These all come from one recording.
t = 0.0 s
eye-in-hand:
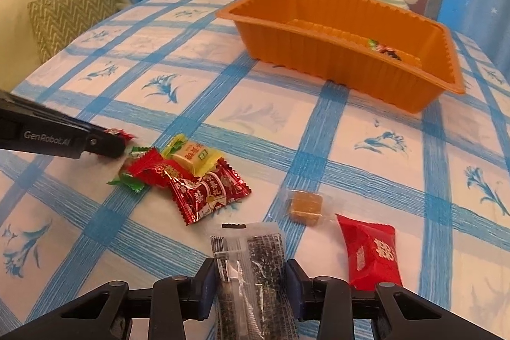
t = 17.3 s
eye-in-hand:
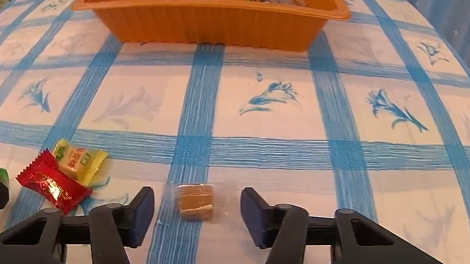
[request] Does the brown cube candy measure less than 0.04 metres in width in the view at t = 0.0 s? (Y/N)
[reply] Y
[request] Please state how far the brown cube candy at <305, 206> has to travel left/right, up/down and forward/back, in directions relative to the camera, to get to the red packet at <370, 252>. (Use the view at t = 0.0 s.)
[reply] 0.032 metres to the right, 0.025 metres down, 0.040 metres back
